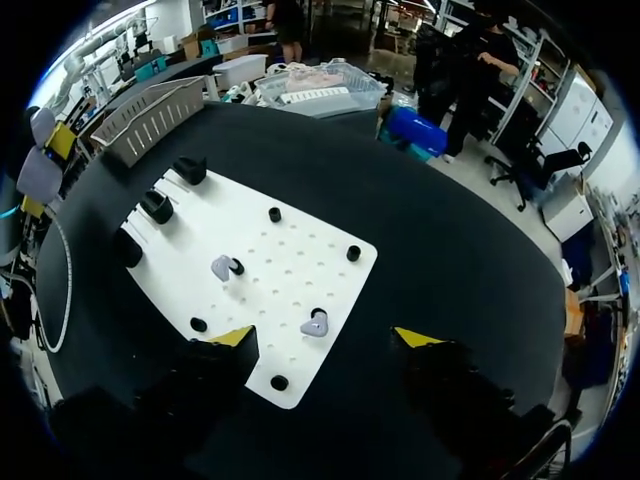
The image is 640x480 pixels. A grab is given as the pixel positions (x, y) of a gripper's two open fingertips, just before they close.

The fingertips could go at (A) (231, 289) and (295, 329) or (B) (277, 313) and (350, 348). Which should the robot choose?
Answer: B

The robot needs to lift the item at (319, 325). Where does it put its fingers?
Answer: [[276, 326], [351, 329]]

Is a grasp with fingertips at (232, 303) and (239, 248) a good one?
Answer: Yes

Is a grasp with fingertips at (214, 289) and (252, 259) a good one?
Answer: Yes

